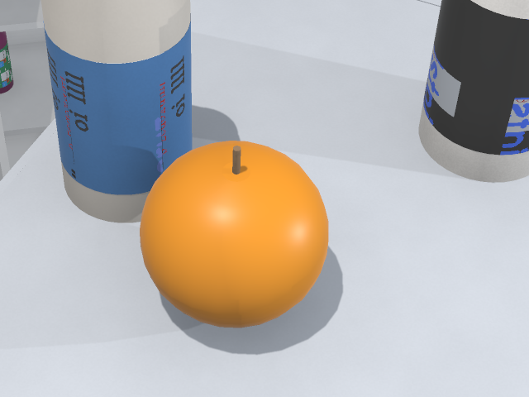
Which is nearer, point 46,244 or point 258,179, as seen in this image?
point 258,179

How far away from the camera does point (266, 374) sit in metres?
0.38

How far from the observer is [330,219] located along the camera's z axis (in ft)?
1.40

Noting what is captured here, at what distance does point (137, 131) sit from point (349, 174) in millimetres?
95

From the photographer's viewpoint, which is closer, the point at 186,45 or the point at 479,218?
the point at 186,45

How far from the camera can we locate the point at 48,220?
421 millimetres

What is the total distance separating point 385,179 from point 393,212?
0.02 m

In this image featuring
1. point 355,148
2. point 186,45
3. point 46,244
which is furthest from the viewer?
point 355,148

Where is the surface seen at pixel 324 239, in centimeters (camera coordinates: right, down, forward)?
(2.0, 1.3, 37.1)

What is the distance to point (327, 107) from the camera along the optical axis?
0.47m

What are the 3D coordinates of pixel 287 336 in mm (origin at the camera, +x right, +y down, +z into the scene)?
(8, 47, 388)

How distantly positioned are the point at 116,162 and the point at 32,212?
46mm

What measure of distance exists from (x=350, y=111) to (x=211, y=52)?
0.225 ft

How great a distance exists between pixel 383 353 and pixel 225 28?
18.5 centimetres

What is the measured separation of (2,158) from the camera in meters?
1.75

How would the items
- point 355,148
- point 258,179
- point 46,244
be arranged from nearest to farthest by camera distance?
point 258,179 → point 46,244 → point 355,148

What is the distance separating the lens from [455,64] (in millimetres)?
415

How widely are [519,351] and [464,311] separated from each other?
0.078 ft

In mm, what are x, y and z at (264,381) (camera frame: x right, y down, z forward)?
(0, 60, 375)

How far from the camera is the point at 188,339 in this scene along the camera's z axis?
1.265ft

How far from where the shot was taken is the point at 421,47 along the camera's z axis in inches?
19.73

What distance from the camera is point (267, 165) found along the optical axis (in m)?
0.36
